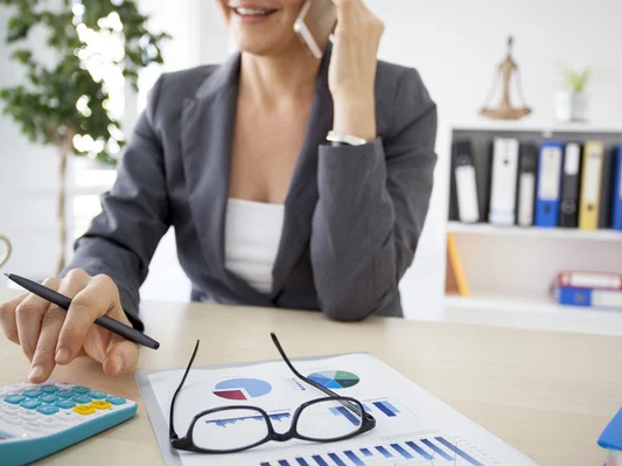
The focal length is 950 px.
[request] how far between the eyeglasses at (260, 422) and the black pen at (98, 321)
A rough figure will do. Write numbers in words.
[reply] eighteen centimetres
[request] Determine the length of the eyeglasses at (260, 422). A rough figure will do. Write numbers in words.
[reply] fifteen centimetres
[request] longest dimension the black pen at (98, 321)
A rough figure will do. Write numbers in words.
[reply] fourteen centimetres
[request] For this image, determine the depth of the eyeglasses at (260, 422). A rough figure will do. Write numbers in words.
[reply] seventy centimetres
